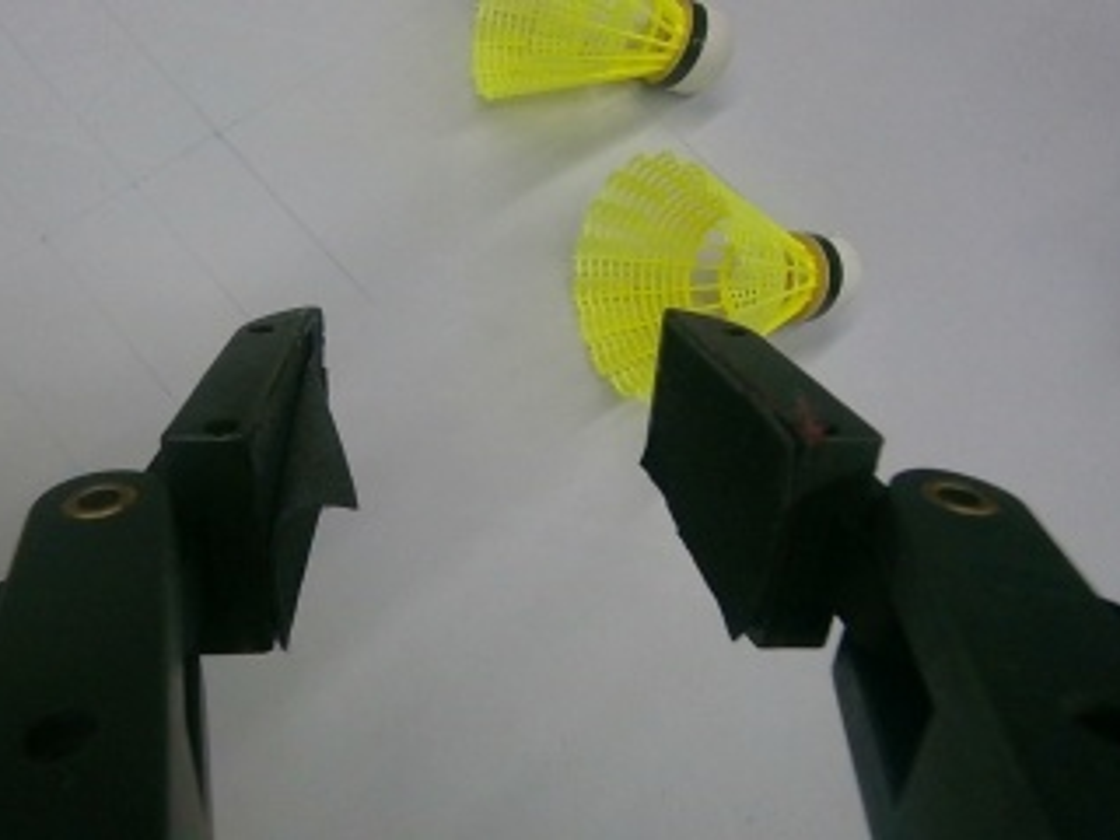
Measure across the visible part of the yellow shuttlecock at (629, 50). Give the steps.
Physical size: about 8.2 cm
Endpoints: (474, 50), (729, 50)
Size in the image = 729 - 474 = 255 px
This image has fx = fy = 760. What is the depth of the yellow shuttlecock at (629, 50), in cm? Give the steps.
Depth = focal length * physical size / size in the image = 760 * 8.2 / 255 = 24.4 cm
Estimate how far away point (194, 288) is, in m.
0.218
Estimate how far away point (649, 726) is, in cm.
19.7
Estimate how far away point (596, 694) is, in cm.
19.8
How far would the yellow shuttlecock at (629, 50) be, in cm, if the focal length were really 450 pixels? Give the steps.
Depth = focal length * physical size / size in the image = 450 * 8.2 / 255 = 14.5 cm
